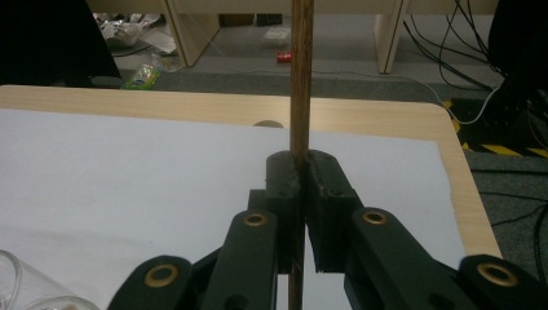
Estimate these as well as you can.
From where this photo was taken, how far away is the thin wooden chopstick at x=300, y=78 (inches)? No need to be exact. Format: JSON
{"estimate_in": 3}
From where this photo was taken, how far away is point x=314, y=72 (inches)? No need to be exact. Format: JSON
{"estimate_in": 66}
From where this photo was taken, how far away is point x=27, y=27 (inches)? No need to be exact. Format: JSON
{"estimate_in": 48}
